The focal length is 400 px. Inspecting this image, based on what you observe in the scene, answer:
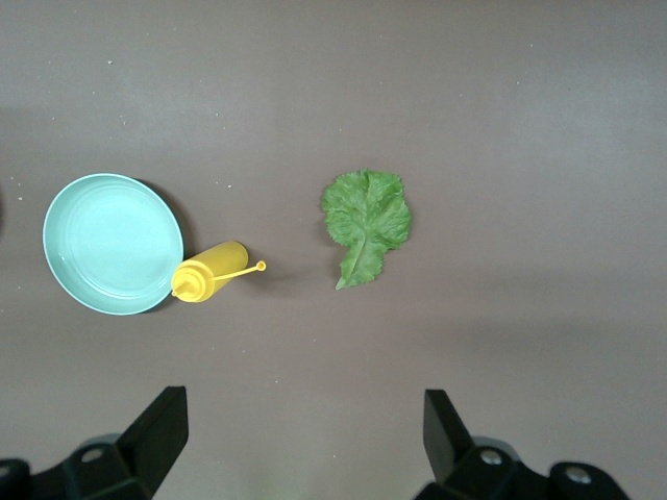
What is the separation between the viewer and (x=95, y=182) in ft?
1.79

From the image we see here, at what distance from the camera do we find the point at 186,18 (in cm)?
51.7

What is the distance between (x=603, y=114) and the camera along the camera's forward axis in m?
0.51

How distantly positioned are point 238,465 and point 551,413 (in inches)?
19.19

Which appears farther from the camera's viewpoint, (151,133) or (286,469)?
(286,469)

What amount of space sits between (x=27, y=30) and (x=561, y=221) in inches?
29.66

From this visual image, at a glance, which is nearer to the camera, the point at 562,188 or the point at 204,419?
the point at 562,188

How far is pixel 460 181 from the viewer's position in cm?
53.7

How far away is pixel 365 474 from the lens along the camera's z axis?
628 millimetres

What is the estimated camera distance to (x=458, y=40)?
1.658 ft

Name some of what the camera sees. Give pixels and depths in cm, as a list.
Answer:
- lettuce leaf (365,220): 54.0 cm

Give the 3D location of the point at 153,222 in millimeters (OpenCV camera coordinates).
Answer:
(-256, -41, 563)

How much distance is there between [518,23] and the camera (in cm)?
49.9

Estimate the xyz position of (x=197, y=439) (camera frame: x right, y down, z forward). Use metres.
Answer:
(-0.219, 0.295, 0.631)

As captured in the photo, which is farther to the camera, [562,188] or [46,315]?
[46,315]

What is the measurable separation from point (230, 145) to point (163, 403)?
46.2 cm

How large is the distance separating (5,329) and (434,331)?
64.8cm

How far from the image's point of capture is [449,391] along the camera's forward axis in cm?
59.3
